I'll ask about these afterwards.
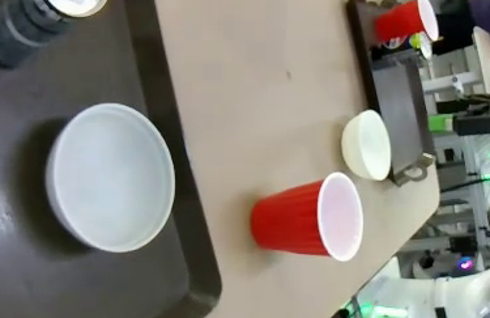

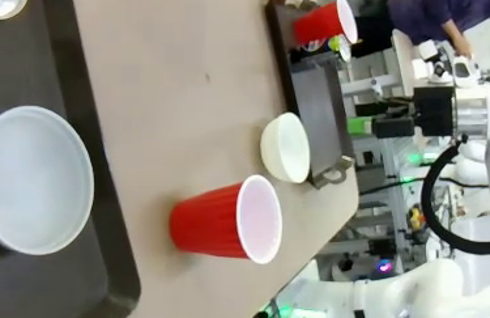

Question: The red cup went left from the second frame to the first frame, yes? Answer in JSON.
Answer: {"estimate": "no"}

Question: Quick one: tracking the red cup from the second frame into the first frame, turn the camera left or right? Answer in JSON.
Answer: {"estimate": "right"}

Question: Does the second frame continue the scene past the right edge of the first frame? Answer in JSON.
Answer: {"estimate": "yes"}

